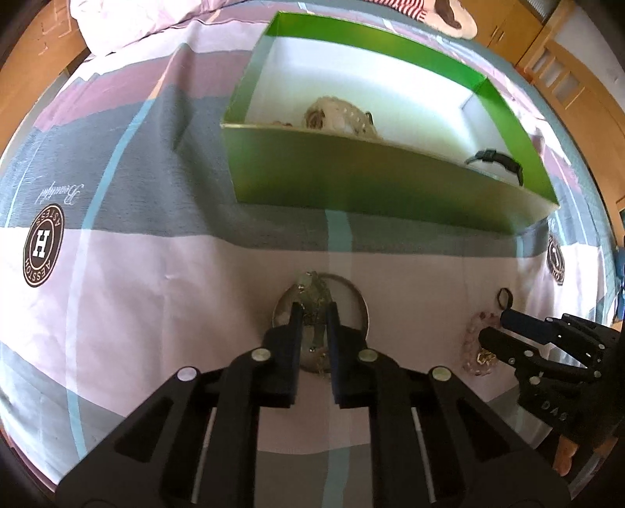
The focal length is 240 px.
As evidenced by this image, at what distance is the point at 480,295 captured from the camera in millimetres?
164

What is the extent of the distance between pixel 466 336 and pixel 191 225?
0.21 metres

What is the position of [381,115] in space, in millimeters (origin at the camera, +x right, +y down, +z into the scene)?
(71, -137, 213)

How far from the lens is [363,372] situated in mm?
73

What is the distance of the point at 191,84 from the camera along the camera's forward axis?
19.3cm

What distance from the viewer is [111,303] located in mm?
117

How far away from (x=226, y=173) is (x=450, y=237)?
184 mm

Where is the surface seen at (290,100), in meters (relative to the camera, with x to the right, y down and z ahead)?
(-0.022, -0.142, 0.198)

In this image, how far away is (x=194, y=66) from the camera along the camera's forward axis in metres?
0.21

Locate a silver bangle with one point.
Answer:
[361, 309]

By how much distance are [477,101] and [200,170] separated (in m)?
0.34

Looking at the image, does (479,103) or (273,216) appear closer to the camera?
(273,216)

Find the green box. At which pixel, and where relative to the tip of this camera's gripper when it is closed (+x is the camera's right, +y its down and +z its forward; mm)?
(375, 188), offset (38, -71, 6)

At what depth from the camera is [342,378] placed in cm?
7.1

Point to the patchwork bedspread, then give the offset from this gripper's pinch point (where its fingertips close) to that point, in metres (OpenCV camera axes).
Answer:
(129, 305), offset (-0.119, 0.002, -0.010)

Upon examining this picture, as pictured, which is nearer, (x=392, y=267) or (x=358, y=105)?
(x=392, y=267)

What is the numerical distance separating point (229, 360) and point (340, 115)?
0.563 ft

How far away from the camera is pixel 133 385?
0.338 feet

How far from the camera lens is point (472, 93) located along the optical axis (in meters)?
0.23

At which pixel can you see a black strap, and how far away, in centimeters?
(504, 162), 14.1 centimeters

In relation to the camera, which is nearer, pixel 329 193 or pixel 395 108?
pixel 329 193
